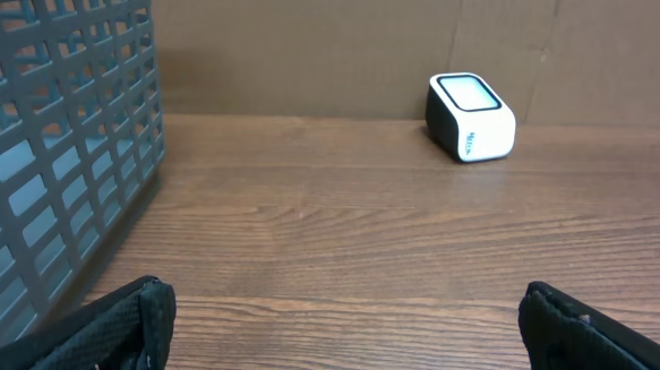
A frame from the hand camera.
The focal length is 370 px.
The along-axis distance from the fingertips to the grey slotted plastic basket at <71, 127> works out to 0.152 meters.
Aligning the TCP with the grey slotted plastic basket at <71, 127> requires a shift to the left.
